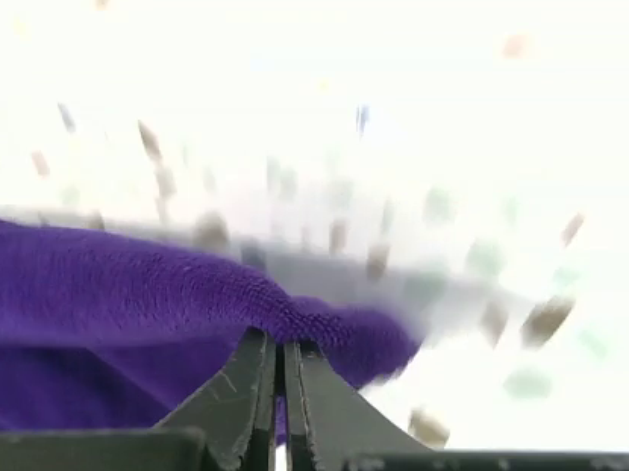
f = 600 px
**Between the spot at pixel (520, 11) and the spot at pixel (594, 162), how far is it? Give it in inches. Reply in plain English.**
The spot at pixel (594, 162) and the spot at pixel (520, 11) are 2.5 in apart.

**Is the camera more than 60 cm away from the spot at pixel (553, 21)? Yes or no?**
no

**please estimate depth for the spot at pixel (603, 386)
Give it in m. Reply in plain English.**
Seen from the camera, the spot at pixel (603, 386) lies at a depth of 0.233 m.

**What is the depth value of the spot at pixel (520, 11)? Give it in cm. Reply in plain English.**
The camera sees the spot at pixel (520, 11) at a depth of 23.5 cm.

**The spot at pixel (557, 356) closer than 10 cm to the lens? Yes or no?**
no

